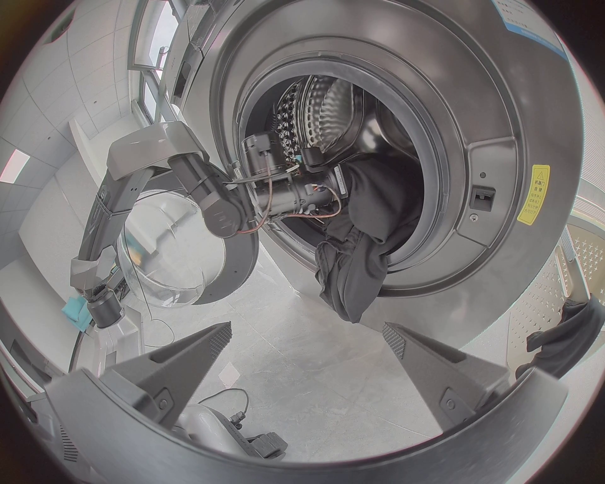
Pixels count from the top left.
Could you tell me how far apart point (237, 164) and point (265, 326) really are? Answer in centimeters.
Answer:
around 59.0 cm
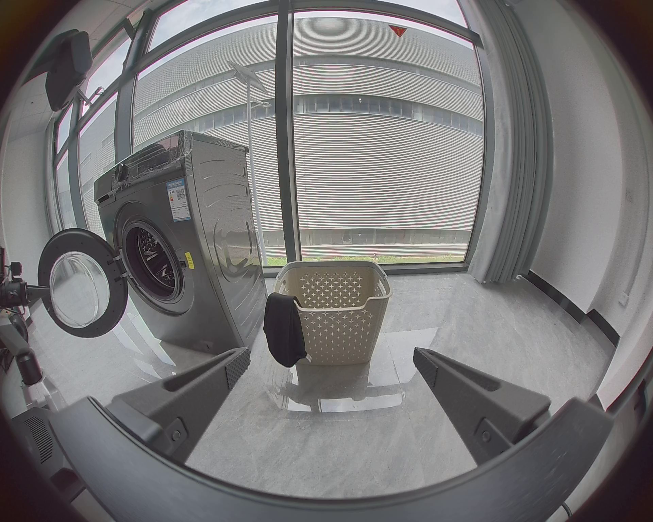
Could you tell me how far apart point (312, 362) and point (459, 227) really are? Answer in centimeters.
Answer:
around 143.7 cm
